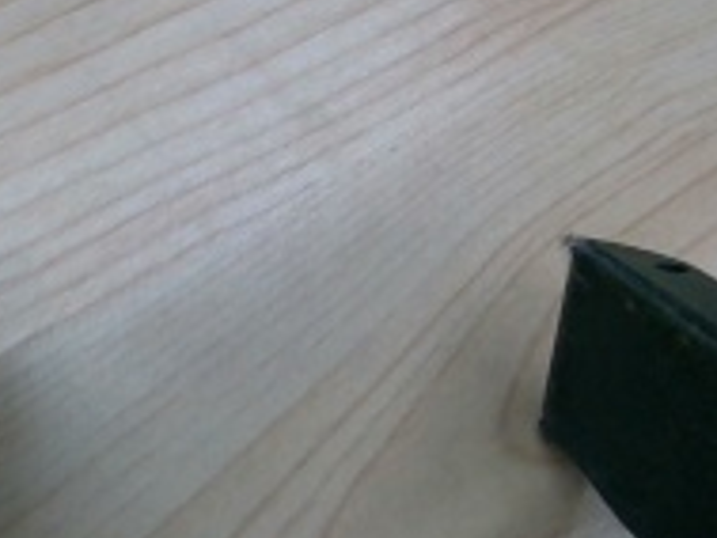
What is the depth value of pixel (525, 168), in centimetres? 12.7 centimetres
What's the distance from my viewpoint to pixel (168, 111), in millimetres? 122 millimetres
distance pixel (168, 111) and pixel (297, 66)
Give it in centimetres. 2.1 centimetres
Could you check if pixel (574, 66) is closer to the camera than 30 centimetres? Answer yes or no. yes
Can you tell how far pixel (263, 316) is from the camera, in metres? 0.110 metres
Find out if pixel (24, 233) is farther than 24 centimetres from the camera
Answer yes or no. no
